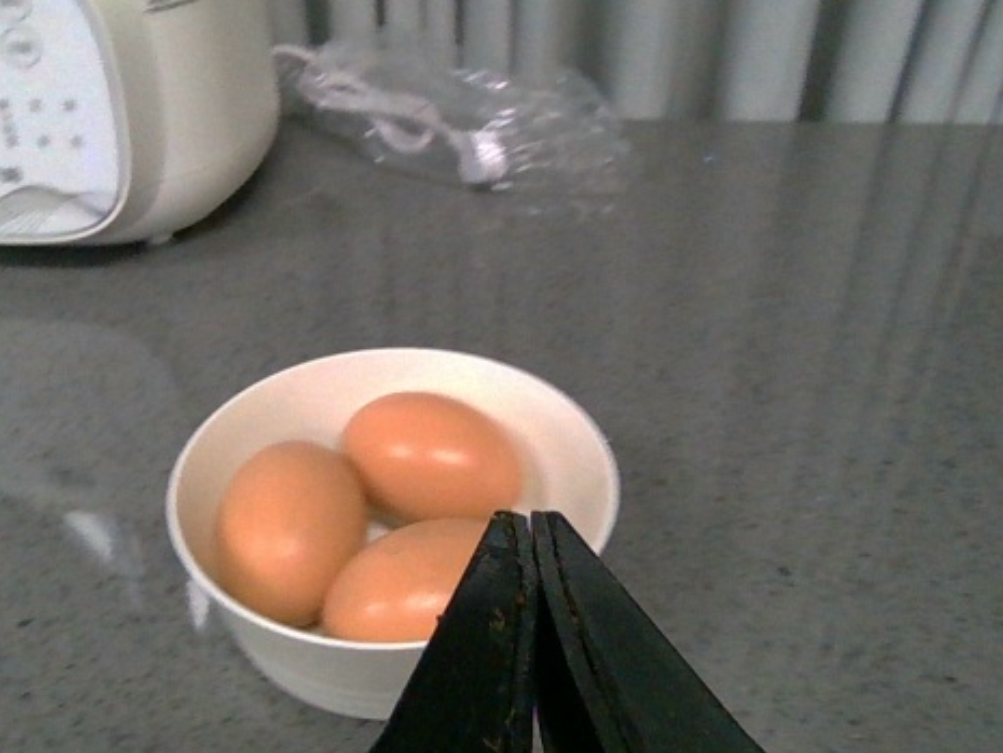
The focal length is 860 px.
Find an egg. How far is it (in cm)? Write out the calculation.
Position in the image: (432, 460)
Edge pixels: (346, 455), (516, 455)
Apparent span = 516 - 346 = 170 px
Real span ~ 5.0 cm
Distance = focal length * real span / apparent span = 860 * 5.0 / 170 = 25.3 cm
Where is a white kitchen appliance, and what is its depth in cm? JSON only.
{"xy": [26, 18], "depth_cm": 34.7}
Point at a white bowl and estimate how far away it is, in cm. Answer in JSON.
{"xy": [352, 678], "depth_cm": 19.0}
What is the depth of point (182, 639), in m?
0.24
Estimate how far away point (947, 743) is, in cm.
20.9
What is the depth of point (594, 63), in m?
0.65
